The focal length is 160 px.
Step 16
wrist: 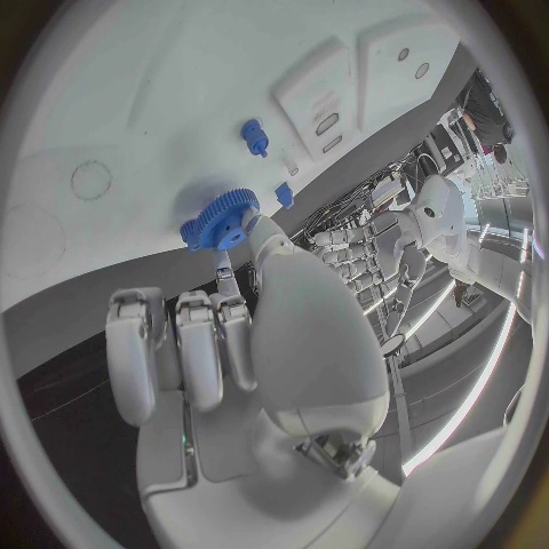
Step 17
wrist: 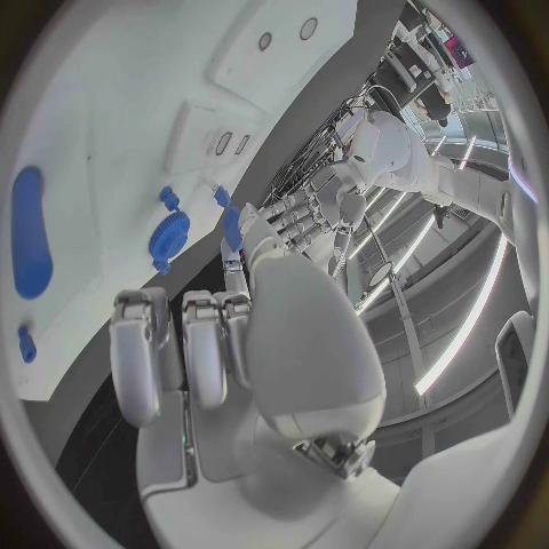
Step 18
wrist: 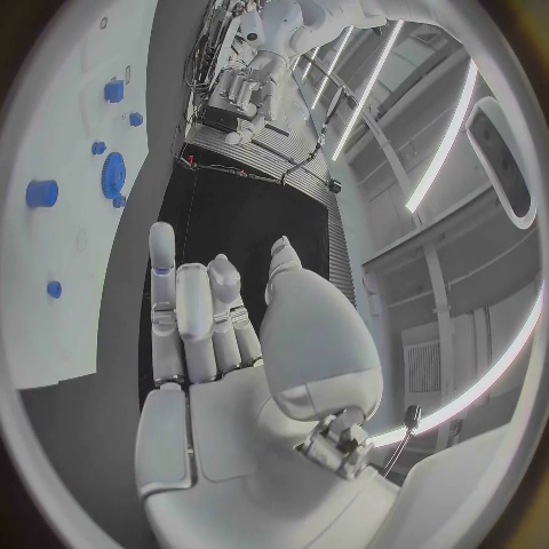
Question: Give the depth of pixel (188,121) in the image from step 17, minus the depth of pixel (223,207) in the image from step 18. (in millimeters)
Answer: -831

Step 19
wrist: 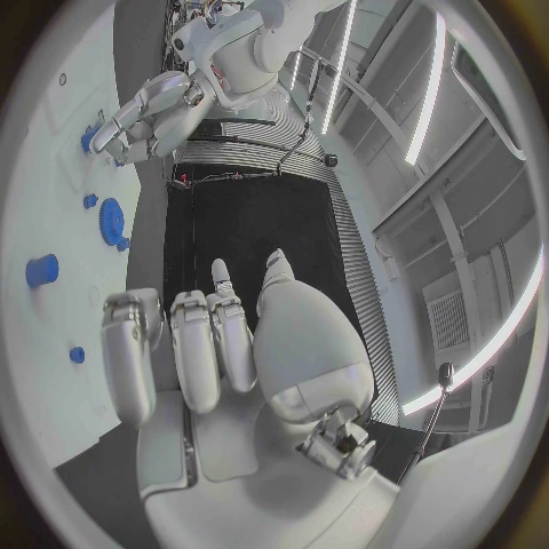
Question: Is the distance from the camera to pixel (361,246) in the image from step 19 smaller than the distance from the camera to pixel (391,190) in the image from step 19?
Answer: yes

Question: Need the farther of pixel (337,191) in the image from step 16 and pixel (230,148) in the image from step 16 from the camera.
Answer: pixel (337,191) in the image from step 16

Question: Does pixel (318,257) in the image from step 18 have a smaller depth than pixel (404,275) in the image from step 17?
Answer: yes

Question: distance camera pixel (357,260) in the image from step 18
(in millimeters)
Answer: 1838

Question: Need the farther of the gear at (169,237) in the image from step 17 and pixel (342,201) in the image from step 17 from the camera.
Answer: pixel (342,201) in the image from step 17

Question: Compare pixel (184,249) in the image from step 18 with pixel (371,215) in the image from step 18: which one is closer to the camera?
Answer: pixel (184,249) in the image from step 18

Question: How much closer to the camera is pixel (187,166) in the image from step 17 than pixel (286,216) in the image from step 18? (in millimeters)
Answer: 1074

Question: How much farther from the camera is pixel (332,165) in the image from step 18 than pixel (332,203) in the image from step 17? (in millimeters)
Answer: 1954

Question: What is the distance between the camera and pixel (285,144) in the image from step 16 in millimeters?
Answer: 118

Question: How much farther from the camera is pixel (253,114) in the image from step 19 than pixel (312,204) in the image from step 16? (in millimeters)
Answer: 147

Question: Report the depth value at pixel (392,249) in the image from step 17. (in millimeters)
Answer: 3402

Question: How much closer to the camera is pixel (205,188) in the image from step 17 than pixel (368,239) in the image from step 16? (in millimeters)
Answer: 38

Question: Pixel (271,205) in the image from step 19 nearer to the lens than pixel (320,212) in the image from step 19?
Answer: yes

